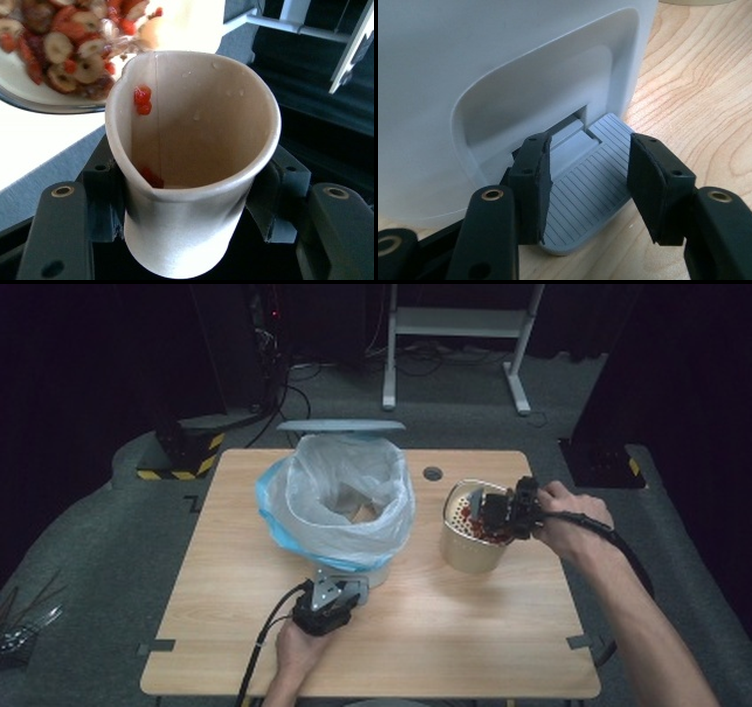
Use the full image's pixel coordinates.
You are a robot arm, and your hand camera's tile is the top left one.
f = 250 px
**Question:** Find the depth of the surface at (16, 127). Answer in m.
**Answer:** about 0.233 meters

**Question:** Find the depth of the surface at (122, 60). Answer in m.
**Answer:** about 0.172 meters

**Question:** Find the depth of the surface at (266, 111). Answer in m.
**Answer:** about 0.089 meters

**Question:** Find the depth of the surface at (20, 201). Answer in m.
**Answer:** about 0.917 meters

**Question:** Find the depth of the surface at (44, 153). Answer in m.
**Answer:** about 0.270 meters

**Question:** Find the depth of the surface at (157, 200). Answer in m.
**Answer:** about 0.064 meters

